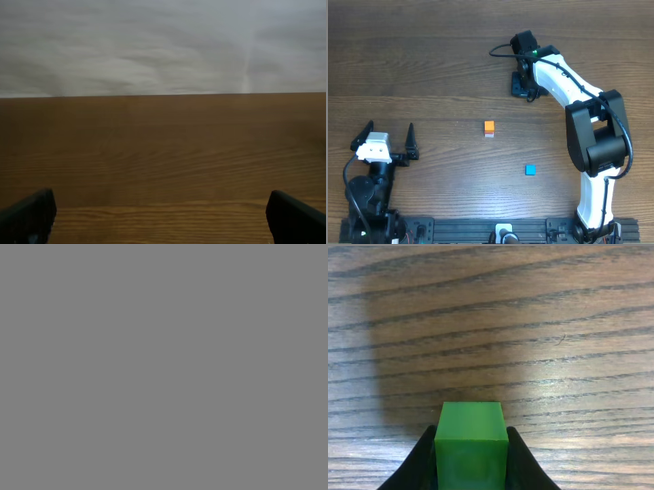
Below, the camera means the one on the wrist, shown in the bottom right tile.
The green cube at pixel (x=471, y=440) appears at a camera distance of 0.075 m.
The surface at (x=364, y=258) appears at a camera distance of 0.083 m.
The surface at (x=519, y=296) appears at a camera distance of 0.093 m.
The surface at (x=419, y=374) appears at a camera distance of 0.098 m.
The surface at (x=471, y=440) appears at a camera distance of 0.075 m.
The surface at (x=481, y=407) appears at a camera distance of 0.096 m.
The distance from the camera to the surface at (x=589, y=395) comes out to 0.107 m.
